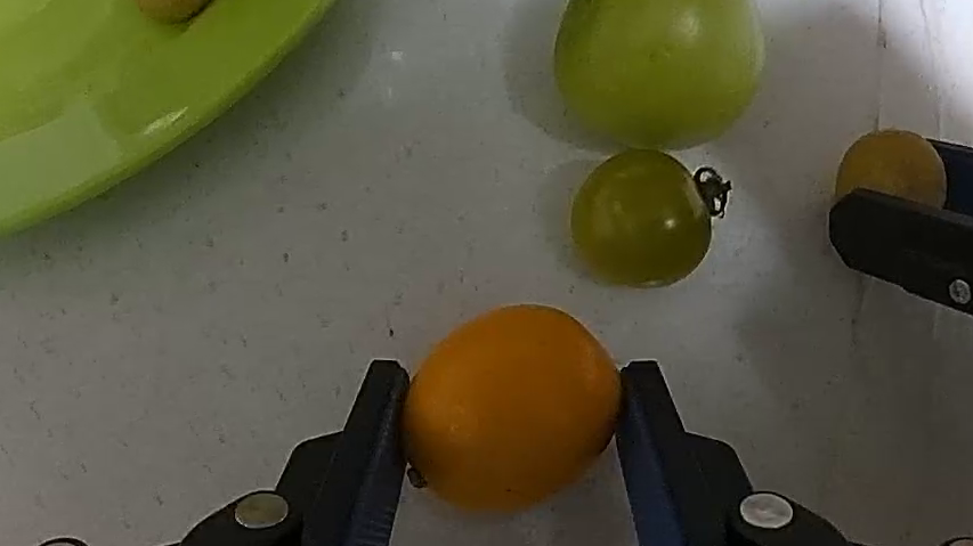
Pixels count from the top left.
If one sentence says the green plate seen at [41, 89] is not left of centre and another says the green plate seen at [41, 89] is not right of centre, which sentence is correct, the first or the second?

the second

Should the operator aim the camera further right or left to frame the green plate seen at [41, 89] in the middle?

left

